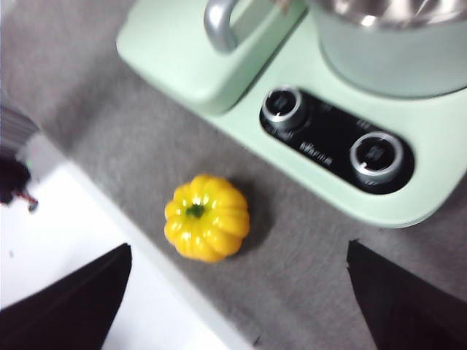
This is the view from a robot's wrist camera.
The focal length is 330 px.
Seen from the camera, the pumpkin lies at a depth of 293 mm.
Width-wise, the pumpkin comes in at 79 mm.
